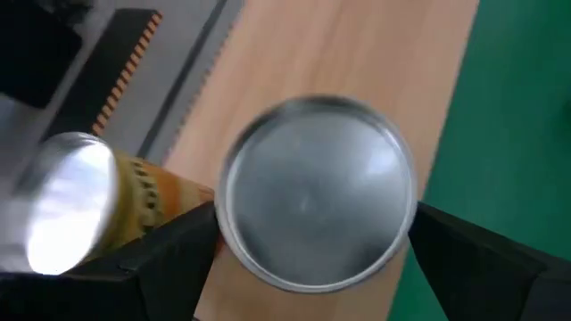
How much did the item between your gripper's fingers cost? Can't tell from the photo.
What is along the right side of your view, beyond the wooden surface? It is a plain green surface.
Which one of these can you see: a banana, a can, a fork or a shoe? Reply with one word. Can
